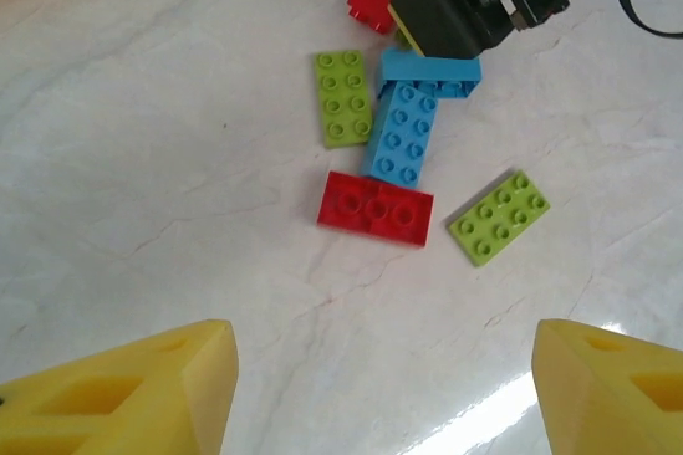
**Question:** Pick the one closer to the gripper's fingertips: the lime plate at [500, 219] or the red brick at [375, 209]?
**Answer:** the red brick

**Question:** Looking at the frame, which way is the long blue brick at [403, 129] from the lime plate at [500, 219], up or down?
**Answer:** up

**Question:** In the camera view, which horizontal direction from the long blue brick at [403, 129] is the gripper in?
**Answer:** left

